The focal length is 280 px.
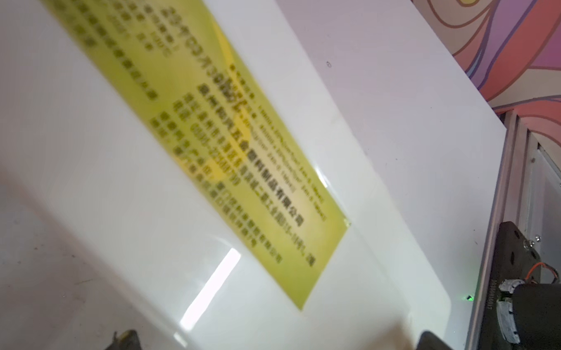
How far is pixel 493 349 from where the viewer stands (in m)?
0.251

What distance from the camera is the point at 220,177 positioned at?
0.225 feet

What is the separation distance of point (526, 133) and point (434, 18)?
0.727 feet

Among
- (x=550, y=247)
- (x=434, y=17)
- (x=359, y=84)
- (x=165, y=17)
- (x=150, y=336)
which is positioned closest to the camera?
(x=165, y=17)

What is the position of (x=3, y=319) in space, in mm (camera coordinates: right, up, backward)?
(-120, -58, -112)

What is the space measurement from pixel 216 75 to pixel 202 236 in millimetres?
38

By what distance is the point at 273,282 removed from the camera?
76mm

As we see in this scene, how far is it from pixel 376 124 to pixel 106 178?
0.852 feet

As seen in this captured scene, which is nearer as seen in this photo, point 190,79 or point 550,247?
point 190,79

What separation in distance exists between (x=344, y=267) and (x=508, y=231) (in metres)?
0.334

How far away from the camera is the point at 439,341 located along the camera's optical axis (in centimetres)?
8.4

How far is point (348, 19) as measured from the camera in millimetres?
307

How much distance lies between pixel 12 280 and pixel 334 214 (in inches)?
5.67

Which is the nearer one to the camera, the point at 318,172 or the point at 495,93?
the point at 318,172

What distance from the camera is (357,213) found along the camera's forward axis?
0.101 metres

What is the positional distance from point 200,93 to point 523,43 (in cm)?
50.4

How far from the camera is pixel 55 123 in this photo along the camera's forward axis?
0.177ft

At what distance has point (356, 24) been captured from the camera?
1.017 feet

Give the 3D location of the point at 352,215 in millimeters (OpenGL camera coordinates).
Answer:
(26, -14, -99)

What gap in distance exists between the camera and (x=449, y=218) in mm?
291

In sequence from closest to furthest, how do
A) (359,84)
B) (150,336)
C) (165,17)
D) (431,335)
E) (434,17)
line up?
(165,17) < (431,335) < (150,336) < (359,84) < (434,17)

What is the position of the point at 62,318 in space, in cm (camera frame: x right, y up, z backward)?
(-10.1, -6.2, -12.2)
